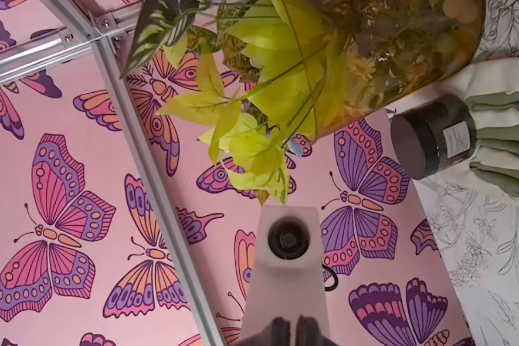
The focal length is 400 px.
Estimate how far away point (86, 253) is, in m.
0.676
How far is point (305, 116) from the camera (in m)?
0.347
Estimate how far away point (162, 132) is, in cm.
68.5
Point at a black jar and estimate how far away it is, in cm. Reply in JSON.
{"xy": [433, 146], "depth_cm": 38.9}
